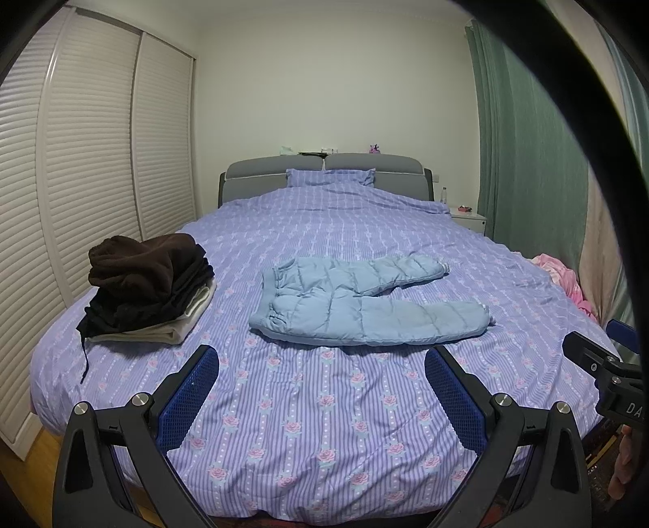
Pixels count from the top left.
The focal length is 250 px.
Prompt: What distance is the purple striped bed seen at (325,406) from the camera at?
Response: Around 0.333 meters.

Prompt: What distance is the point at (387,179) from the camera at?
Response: Around 1.879 meters.

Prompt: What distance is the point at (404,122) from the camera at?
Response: Around 1.919 meters.

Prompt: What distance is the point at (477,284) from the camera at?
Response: Around 0.624 meters.

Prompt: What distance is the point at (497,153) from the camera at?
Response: Around 1.538 meters.

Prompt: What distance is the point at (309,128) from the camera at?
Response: Around 2.010 meters.

